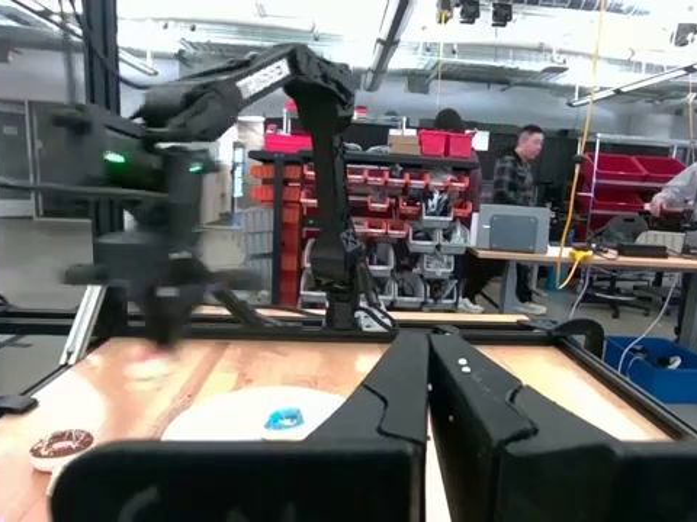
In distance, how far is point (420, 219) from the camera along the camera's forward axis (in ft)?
7.457

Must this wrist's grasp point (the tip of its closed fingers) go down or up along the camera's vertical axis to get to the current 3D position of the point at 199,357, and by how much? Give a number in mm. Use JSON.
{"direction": "down", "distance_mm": 119}

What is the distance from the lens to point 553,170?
385.1cm

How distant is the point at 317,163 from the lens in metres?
0.692

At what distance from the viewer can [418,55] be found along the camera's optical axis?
15.518 ft

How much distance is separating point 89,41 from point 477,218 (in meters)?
1.851

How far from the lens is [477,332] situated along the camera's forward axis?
0.783 meters

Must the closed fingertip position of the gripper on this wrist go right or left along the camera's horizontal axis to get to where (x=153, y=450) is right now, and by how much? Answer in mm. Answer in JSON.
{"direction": "left", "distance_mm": 32}

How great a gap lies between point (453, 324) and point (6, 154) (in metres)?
5.229

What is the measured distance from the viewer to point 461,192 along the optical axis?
2.307 meters

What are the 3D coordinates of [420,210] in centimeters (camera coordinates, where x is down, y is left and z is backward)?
(-24.6, -35.7, -229.2)

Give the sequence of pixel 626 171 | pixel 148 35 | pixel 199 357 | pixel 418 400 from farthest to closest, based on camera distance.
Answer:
pixel 148 35 > pixel 626 171 > pixel 199 357 > pixel 418 400

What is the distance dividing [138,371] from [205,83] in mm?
384

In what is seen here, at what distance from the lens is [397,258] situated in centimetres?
230.9

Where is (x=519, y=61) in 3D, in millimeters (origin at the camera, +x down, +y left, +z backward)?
(-2009, -1719, -4601)

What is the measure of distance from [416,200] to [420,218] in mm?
90

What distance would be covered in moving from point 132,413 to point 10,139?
17.149ft

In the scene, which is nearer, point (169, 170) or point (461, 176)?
point (169, 170)

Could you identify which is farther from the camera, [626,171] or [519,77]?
[519,77]

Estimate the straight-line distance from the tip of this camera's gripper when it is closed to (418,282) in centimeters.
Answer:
219.8

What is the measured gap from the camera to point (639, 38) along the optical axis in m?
4.100

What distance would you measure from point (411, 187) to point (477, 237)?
39.9 cm

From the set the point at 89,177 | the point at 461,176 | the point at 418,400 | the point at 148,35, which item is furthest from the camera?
the point at 148,35

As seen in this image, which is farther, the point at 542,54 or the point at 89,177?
the point at 542,54

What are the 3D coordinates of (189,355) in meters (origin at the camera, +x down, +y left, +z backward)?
(0.135, 0.225, -0.682)

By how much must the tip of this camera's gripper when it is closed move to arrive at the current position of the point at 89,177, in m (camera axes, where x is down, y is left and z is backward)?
(-0.083, 0.218, -0.267)

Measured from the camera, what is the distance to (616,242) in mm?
2416
